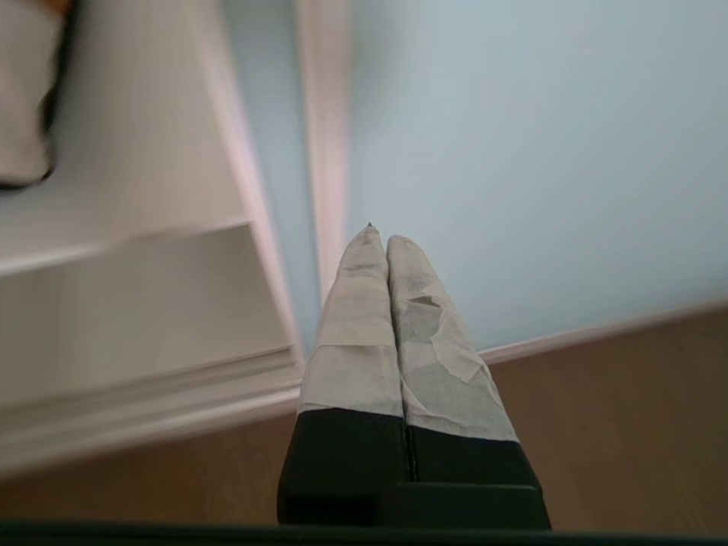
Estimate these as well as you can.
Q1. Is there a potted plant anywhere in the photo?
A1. No, there isn't.

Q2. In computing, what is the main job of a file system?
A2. It organizes how data is stored and retrieved as files on a storage device.

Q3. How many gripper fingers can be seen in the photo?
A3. Two

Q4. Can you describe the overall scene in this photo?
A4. A gripper with two fingers wrapped in worn, pale tape points toward the corner of a room. Behind it, out of focus, are a white shelf-like unit on the left, a pale blue surface on the right and a brown floor below. Part of a pale object with dark edging shows at the upper left.

Q5. What's the distance from my viewpoint to the surface at (536,406), in cm? No need to be exact. Just the number.
A5. 102

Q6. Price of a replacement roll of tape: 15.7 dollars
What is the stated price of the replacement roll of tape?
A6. 15.7 dollars

